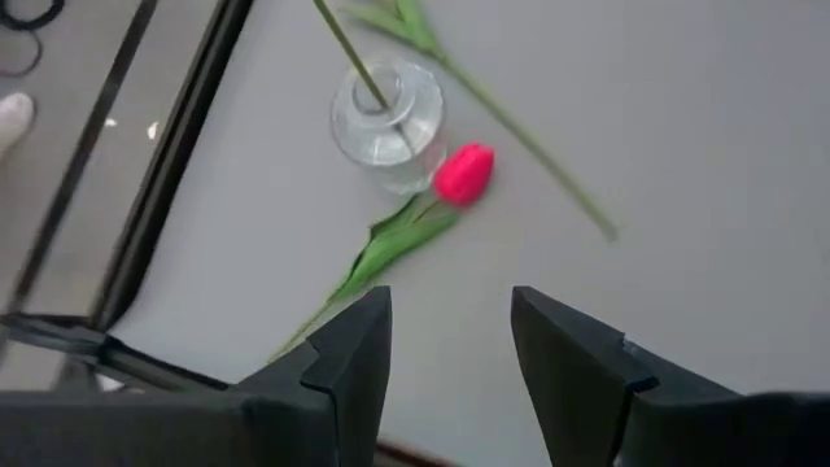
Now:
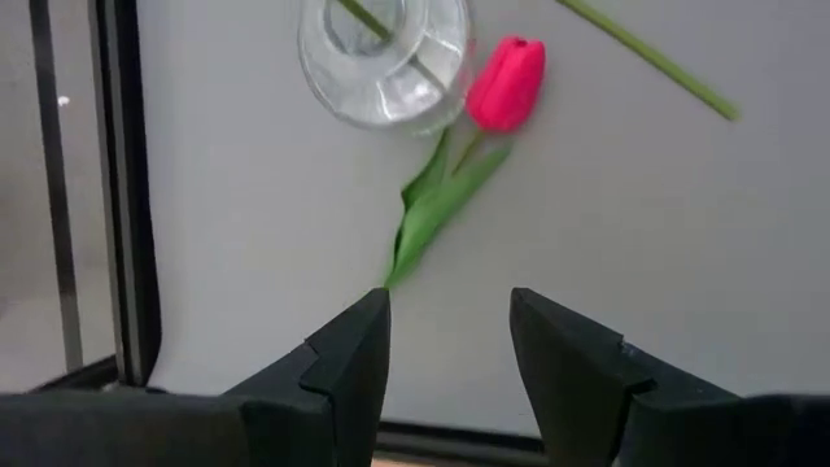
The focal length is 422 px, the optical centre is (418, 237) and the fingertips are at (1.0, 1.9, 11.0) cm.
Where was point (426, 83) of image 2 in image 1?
[403, 144]
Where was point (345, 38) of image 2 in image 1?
[361, 102]
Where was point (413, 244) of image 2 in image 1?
[367, 267]
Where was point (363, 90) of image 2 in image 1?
[364, 135]
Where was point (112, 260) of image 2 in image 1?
[127, 226]
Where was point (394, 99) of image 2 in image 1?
[381, 148]
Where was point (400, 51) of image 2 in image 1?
[391, 117]
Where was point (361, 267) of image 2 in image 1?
[322, 278]
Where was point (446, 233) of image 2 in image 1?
[396, 266]
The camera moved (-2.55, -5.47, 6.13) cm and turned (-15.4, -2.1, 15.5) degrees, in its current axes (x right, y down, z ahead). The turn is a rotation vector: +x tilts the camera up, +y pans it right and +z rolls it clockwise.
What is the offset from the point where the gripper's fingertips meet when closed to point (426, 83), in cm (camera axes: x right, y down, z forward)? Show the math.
In image 1: (403, 144)
Lens distortion: small
With the camera's turn undone = (403, 144) rotated by (15.4, 2.1, -15.5) degrees = (375, 22)
Disparity in y = 22 - 83 = -61 px
Pixels from centre = 22 - 237 = -215 px
Depth = (focal length * move down - pixels from centre * move ahead) / disparity = (422 * (-5.47) - (-215) * 6.13) / (-61) = (-2308.34 - (-1317.95)) / (-61) = -990.39 / (-61) = 16.2 cm
Right of the camera = (x - centre x) * depth / focal length = (426 - 418) * 16.2 / 422 = 0.3 cm
Down from the camera = (y - centre y) * depth / focal length = (83 - 237) * 16.2 / 422 = -5.9 cm
From the fingertips = (right, down, depth) - fingertips = (0.3, -5.9, 16.2) - (1.0, 1.9, 11.0) = (-0.7, -7.8, 5.2) cm
If I closed now, would that point be between the fingertips? no
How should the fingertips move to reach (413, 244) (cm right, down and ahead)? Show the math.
In image 1: (367, 267)
Lens distortion: small
With the camera's turn undone = (367, 267) rotated by (15.4, 2.1, -15.5) degrees = (376, 165)
Disparity in y = 165 - 244 = -79 px
Pixels from centre = 165 - 237 = -72 px
Depth = (focal length * move down - pixels from centre * move ahead) / disparity = (422 * (-5.47) - (-72) * 6.13) / (-79) = (-2308.34 - (-441.36)) / (-79) = -1866.98 / (-79) = 23.6 cm
Right of the camera = (x - centre x) * depth / focal length = (413 - 418) * 23.6 / 422 = -0.3 cm
Down from the camera = (y - centre y) * depth / focal length = (244 - 237) * 23.6 / 422 = 0.4 cm
From the fingertips = (right, down, depth) - fingertips = (-0.3, 0.4, 23.6) - (1.0, 1.9, 11.0) = (-1.3, -1.5, 12.6) cm
If I closed now, would that point be between the fingertips? no
